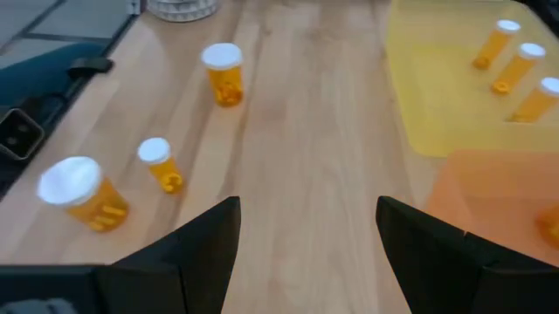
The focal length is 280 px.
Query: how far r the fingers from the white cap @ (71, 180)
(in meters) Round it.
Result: From the end effector fingertips to the white cap @ (71, 180) it is 0.21 m.
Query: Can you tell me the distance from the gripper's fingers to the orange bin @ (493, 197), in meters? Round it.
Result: The straight-line distance between the gripper tips and the orange bin @ (493, 197) is 0.28 m.
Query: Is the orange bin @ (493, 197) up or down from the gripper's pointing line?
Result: In the gripper's own frame, pointing straight at the orange bin @ (493, 197) requires the gripper to move down.
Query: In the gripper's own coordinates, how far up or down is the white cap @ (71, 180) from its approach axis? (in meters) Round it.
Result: For the arm to point straight at the white cap @ (71, 180), its up/down shift in gripper coordinates is 0.04 m down.
